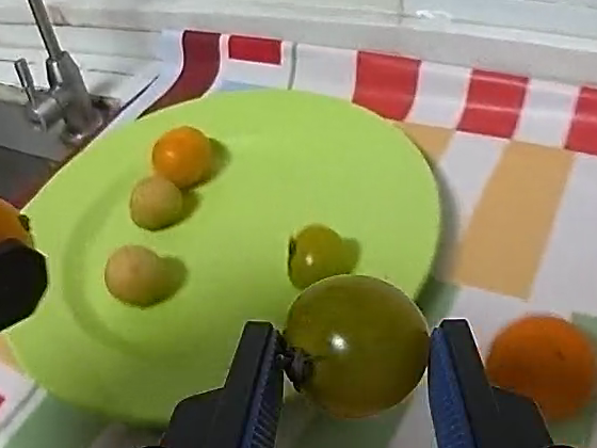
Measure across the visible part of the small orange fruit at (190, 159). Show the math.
Real size ≈ 3.6 cm
Edge pixels: (154, 141), (214, 172)
Apparent size = sqrt((214 - 154)^2 + (172 - 141)^2) = 68 px
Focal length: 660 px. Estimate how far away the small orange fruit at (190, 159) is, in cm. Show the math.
Distance from the camera = focal length * real size / apparent size = 660 * 3.6 / 68 = 34.9 cm
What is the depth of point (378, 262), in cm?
27.9
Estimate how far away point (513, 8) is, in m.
0.365
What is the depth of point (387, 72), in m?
0.398
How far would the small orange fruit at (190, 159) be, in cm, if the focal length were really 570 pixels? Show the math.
Distance from the camera = focal length * real size / apparent size = 570 * 3.6 / 68 = 30.2 cm
